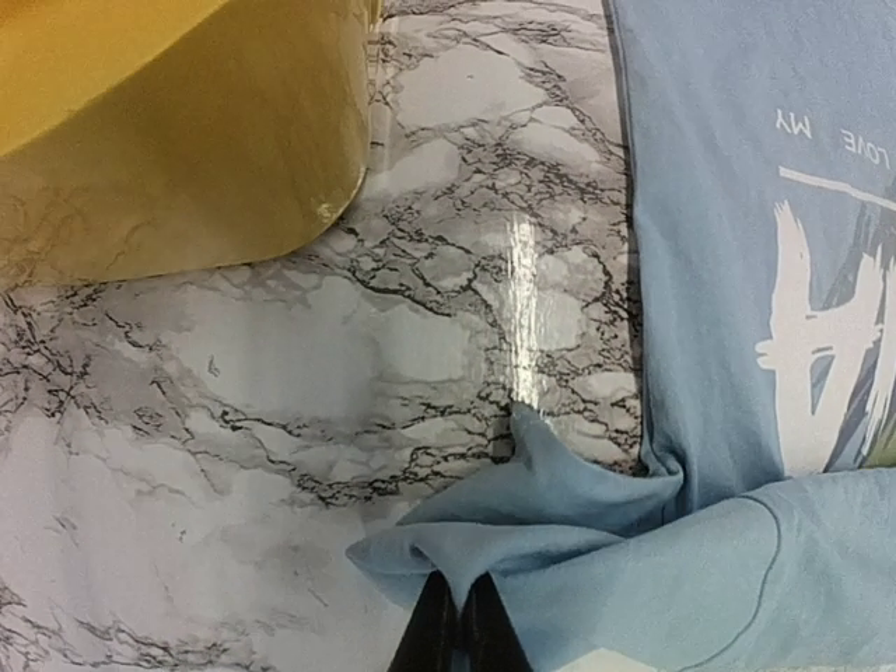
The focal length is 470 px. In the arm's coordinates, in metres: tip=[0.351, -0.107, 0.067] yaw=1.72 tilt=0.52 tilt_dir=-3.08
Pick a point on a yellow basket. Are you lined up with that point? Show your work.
Yellow basket: pixel (182, 133)
Going straight down, the gripper lands at: (453, 519)
Offset right in the picture ≈ -0.045 m
Offset up in the picture ≈ 0.085 m
Picture right, in the arm's axes = (cos(yaw), sin(yaw)) = (cos(1.72), sin(1.72)) = (-0.149, 0.989)
Picture up, in the arm's axes = (-sin(yaw), cos(yaw)) = (-0.989, -0.149)
Move = offset right × picture right + offset up × picture up = -0.045 × (-0.149, 0.989) + 0.085 × (-0.989, -0.149) = (-0.077, -0.057) m
New position = tip + move = (0.351, -0.107) + (-0.077, -0.057) = (0.274, -0.164) m
Length of the move = √((-0.077)² + (-0.057)²) = 0.096 m
Lined up (within 0.02 m)? 0.096 ≥ 0.02, so no
